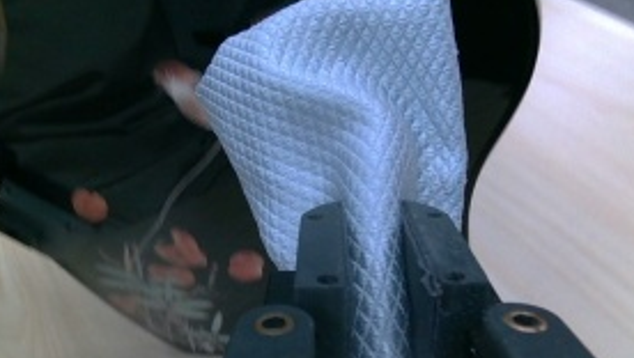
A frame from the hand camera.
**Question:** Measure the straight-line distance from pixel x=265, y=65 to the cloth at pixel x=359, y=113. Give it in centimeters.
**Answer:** Looks like 2.3 cm.

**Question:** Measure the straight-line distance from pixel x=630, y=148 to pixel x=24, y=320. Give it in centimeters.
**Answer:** Looks like 41.7 cm.

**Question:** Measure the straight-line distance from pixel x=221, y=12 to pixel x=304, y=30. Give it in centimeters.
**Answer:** Looks like 5.5 cm.

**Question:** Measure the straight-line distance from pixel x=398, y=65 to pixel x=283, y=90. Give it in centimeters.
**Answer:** Looks like 2.5 cm.

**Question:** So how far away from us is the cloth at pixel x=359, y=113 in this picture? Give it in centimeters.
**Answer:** Somewhere near 10.7 cm.

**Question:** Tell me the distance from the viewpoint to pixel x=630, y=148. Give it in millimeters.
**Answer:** About 348 mm from the camera.

